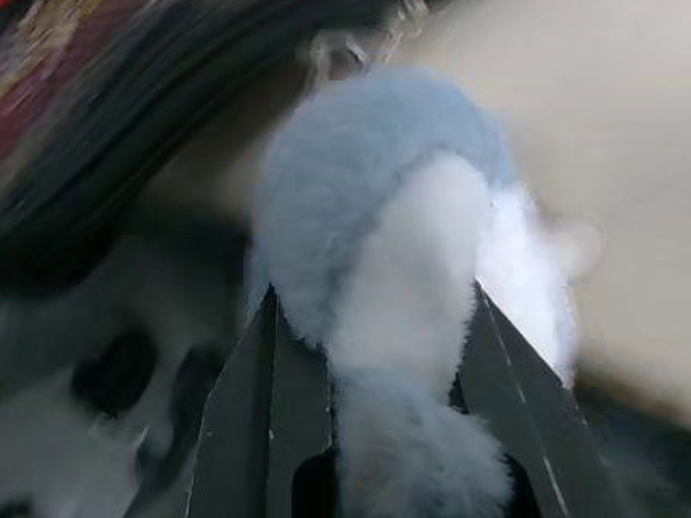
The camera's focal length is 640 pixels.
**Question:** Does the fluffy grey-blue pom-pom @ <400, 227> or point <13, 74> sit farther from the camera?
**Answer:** point <13, 74>

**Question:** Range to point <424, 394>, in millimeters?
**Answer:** 67 mm

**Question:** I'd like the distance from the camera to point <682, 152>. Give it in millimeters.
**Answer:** 173 mm

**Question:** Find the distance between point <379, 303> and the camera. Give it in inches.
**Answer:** 2.7 in

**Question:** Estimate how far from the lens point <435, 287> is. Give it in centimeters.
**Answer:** 7.0 cm

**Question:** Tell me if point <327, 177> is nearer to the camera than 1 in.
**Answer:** no

